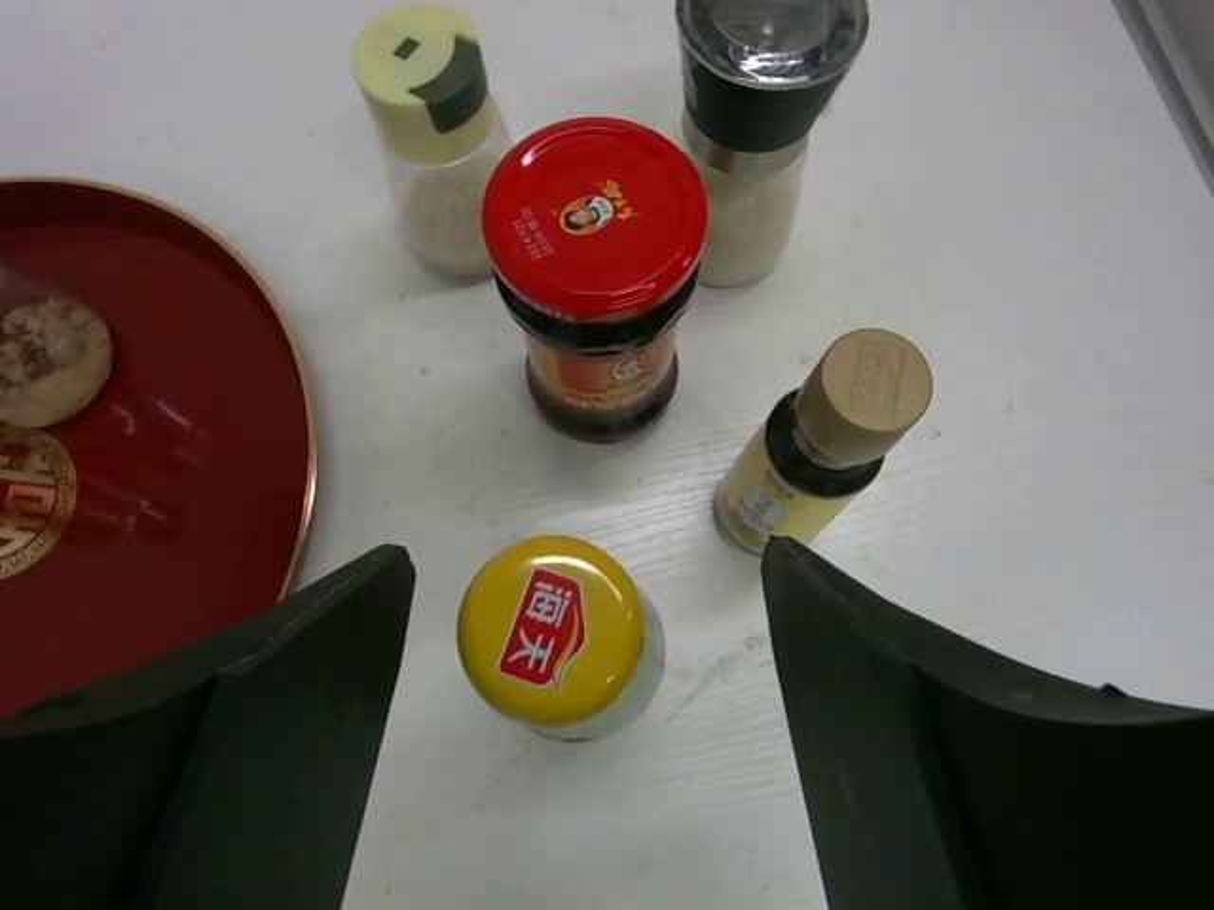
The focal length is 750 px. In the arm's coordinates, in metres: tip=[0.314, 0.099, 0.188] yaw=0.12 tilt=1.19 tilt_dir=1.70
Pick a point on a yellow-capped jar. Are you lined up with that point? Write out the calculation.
Yellow-capped jar: pixel (560, 636)
Going straight down, the gripper lands at: (585, 558)
Error right in the picture ≈ -0.005 m
Error up in the picture ≈ -0.016 m
Picture right, in the arm's axes = (cos(yaw), sin(yaw)) = (cos(0.12), sin(0.12)) = (0.993, 0.120)
Picture up, in the arm's axes = (-sin(yaw), cos(yaw)) = (-0.120, 0.993)
Move = error right × picture right + error up × picture up = -0.005 × (0.993, 0.120) + (-0.016) × (-0.120, 0.993) = (-0.003, -0.016) m
New position = tip + move = (0.314, 0.099) + (-0.003, -0.016) = (0.311, 0.083) m
Length of the move = √((-0.003)² + (-0.016)²) = 0.016 m
Lined up (within 0.02 m)? 0.016 < 0.02, so yes
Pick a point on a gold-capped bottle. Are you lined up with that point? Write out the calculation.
Gold-capped bottle: pixel (835, 436)
Going straight down, the gripper lands at: (585, 558)
Error right in the picture ≈ 0.061 m
Error up in the picture ≈ 0.035 m
Picture right, in the arm's axes = (cos(yaw), sin(yaw)) = (cos(0.12), sin(0.12)) = (0.993, 0.120)
Picture up, in the arm's axes = (-sin(yaw), cos(yaw)) = (-0.120, 0.993)
Move = error right × picture right + error up × picture up = 0.061 × (0.993, 0.120) + 0.035 × (-0.120, 0.993) = (0.056, 0.042) m
New position = tip + move = (0.314, 0.099) + (0.056, 0.042) = (0.370, 0.141) m
Length of the move = √(0.056² + 0.042²) = 0.070 m
Lined up (within 0.02 m)? 0.070 ≥ 0.02, so no
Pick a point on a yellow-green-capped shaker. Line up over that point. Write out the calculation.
Yellow-green-capped shaker: pixel (433, 133)
Going straight down, the gripper lands at: (585, 558)
Error right in the picture ≈ -0.060 m
Error up in the picture ≈ 0.172 m
Picture right, in the arm's axes = (cos(yaw), sin(yaw)) = (cos(0.12), sin(0.12)) = (0.993, 0.120)
Picture up, in the arm's axes = (-sin(yaw), cos(yaw)) = (-0.120, 0.993)
Move = error right × picture right + error up × picture up = -0.060 × (0.993, 0.120) + 0.172 × (-0.120, 0.993) = (-0.080, 0.164) m
New position = tip + move = (0.314, 0.099) + (-0.080, 0.164) = (0.234, 0.263) m
Length of the move = √((-0.080)² + 0.164²) = 0.182 m
Already lined up (within 0.02 m)? 0.182 ≥ 0.02, so no
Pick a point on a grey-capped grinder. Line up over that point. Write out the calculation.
Grey-capped grinder: pixel (759, 114)
Going straight down, the gripper lands at: (585, 558)
Error right in the picture ≈ 0.055 m
Error up in the picture ≈ 0.158 m
Picture right, in the arm's axes = (cos(yaw), sin(yaw)) = (cos(0.12), sin(0.12)) = (0.993, 0.120)
Picture up, in the arm's axes = (-sin(yaw), cos(yaw)) = (-0.120, 0.993)
Move = error right × picture right + error up × picture up = 0.055 × (0.993, 0.120) + 0.158 × (-0.120, 0.993) = (0.036, 0.163) m
New position = tip + move = (0.314, 0.099) + (0.036, 0.163) = (0.350, 0.262) m
Length of the move = √(0.036² + 0.163²) = 0.167 m
Already lined up (within 0.02 m)? 0.167 ≥ 0.02, so no
